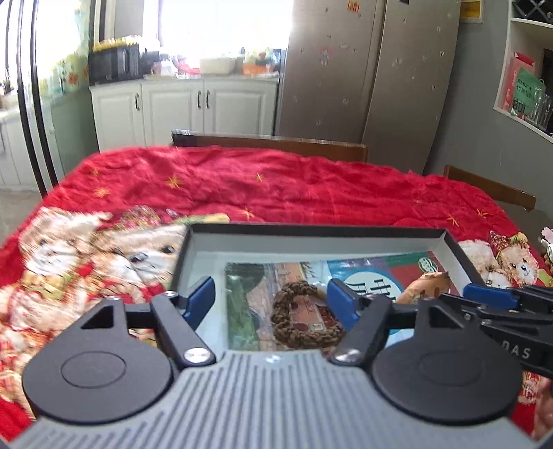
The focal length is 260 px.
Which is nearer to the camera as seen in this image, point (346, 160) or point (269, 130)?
point (346, 160)

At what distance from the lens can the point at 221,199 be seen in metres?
0.359

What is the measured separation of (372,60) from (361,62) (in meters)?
0.064

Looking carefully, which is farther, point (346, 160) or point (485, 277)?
point (346, 160)

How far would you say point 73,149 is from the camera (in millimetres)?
1487

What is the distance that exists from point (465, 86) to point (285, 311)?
1.538 meters

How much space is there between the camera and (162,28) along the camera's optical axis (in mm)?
1473

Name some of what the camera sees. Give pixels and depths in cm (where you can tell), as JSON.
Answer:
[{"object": "brown braided rope ring", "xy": [303, 321]}, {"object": "crumpled brown paper packet", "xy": [425, 283], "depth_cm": 20.9}, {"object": "red quilted cloth", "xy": [276, 180], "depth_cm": 40.3}, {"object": "shallow black-rimmed box", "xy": [310, 229], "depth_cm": 26.9}]

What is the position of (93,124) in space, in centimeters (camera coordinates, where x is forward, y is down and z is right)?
(160.5, -77.3, -146.4)

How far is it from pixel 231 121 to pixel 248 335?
157.0cm

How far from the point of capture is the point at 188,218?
318mm

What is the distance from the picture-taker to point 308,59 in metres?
1.035

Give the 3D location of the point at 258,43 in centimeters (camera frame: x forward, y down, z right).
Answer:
(150.3, -124.4, -10.8)

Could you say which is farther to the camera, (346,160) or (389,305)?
(346,160)

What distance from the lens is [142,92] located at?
1.399 m

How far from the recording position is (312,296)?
231mm

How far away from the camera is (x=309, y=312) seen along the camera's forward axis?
21.9cm

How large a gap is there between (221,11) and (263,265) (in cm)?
204.6
